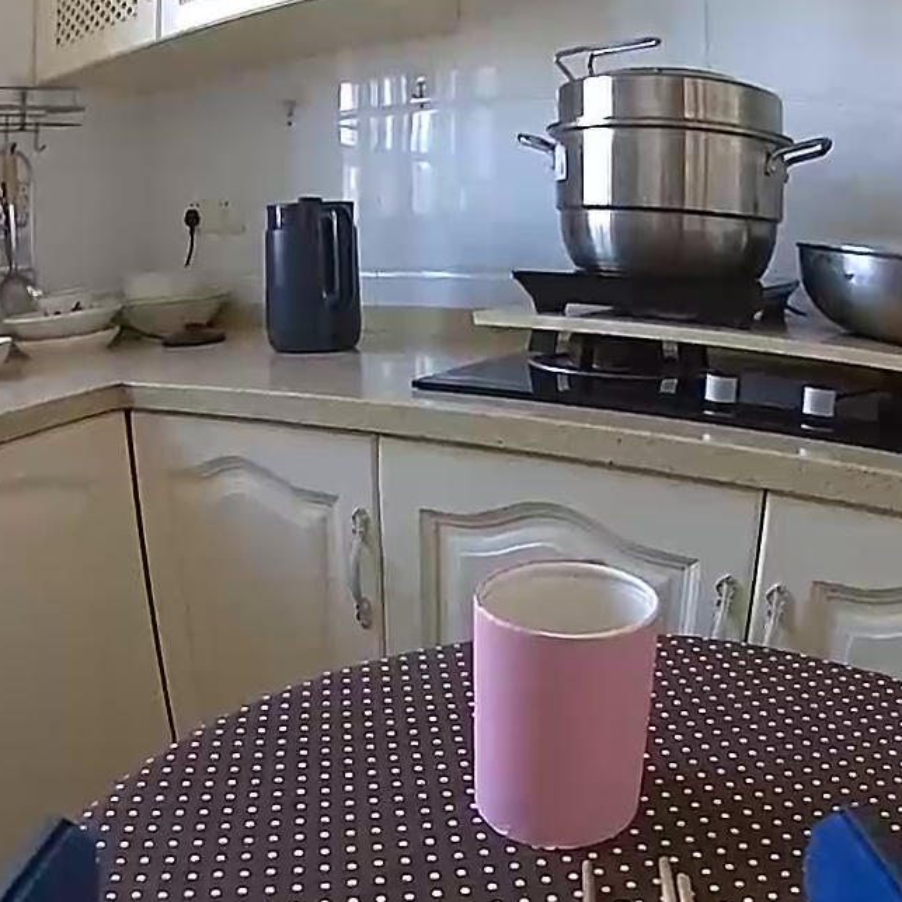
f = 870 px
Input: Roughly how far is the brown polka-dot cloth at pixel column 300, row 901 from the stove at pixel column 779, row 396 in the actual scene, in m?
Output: 0.722 m.
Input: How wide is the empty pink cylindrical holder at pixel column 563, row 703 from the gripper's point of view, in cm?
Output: 7.9 cm.
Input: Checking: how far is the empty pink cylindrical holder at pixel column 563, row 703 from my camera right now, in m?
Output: 0.359 m.
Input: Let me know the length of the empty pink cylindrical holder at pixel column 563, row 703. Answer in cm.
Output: 13.9 cm.
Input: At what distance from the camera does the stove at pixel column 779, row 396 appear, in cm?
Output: 84.8 cm.
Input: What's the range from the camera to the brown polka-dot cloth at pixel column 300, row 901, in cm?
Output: 35.1 cm.
